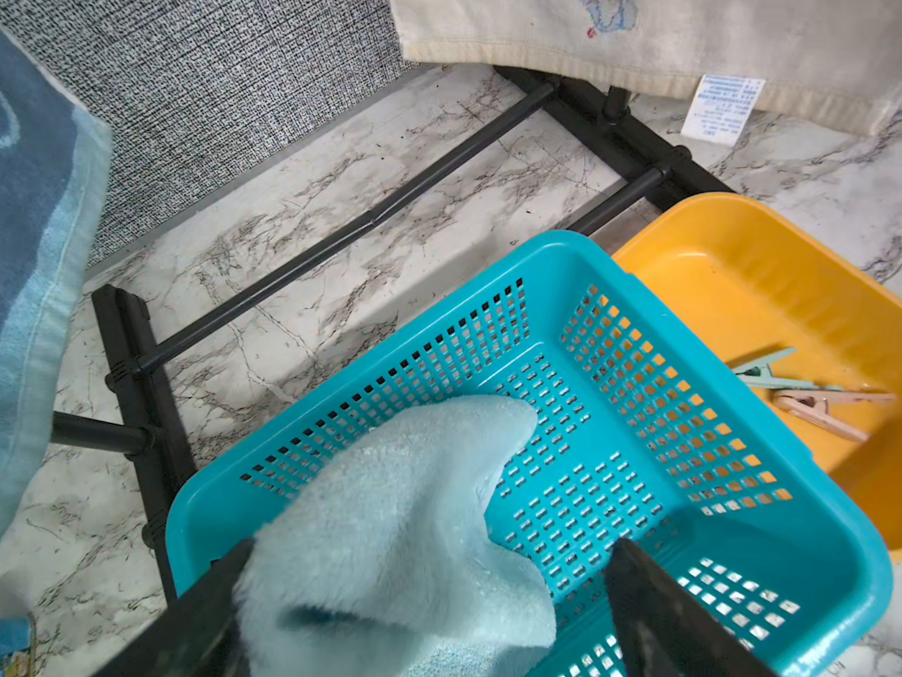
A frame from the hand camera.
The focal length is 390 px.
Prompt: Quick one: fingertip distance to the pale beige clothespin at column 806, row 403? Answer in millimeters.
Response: 366 mm.

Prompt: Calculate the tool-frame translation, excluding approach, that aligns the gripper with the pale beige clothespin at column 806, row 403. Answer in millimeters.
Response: Right by 299 mm; down by 94 mm.

